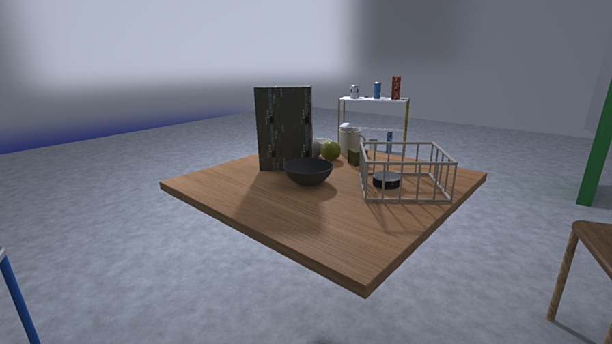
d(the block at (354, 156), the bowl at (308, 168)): 19.2 centimetres
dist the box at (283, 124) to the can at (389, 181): 40.2 centimetres
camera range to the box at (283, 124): 110.9 centimetres
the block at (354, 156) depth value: 118.8 centimetres
